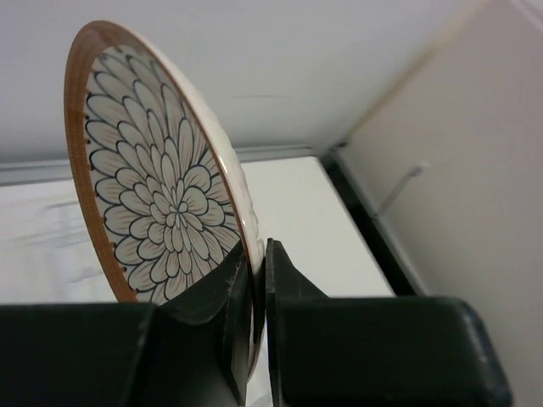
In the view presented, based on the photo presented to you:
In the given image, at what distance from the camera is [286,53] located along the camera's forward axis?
0.679 m

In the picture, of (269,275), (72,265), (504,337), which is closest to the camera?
(269,275)

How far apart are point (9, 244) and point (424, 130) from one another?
0.966 metres

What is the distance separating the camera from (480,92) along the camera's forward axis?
2.628 feet

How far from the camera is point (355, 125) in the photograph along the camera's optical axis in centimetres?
110.1

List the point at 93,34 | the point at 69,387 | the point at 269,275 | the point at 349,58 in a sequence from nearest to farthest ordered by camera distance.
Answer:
the point at 69,387 < the point at 269,275 < the point at 93,34 < the point at 349,58

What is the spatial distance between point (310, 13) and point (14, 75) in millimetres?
488

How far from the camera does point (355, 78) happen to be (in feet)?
2.909

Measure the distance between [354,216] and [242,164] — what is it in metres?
0.497

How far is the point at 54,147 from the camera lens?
1.955 ft

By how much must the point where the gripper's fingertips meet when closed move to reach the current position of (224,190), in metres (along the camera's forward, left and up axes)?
(0.017, 0.018, 0.025)

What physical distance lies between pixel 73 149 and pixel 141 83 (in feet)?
0.288

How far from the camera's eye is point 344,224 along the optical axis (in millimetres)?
913

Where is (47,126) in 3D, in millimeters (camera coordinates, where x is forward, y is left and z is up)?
(553, 381, 130)

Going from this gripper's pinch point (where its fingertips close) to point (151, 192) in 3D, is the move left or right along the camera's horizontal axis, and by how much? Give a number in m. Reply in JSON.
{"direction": "left", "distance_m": 0.068}

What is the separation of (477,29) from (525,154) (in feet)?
1.041

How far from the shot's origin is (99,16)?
440 millimetres

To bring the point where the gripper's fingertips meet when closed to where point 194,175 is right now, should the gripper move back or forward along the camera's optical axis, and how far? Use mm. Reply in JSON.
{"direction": "forward", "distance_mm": 24}

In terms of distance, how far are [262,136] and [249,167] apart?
0.423ft

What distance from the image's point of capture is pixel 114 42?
15.7 cm

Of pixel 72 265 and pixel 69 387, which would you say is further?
pixel 72 265

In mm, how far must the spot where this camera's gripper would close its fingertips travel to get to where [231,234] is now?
29

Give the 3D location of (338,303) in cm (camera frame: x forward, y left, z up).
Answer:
(3.4, -0.7, -1.0)

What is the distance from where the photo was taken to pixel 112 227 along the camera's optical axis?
223 millimetres

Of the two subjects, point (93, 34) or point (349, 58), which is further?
point (349, 58)

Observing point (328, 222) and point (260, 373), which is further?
point (328, 222)

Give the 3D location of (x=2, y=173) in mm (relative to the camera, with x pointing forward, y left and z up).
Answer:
(545, 450, 51)
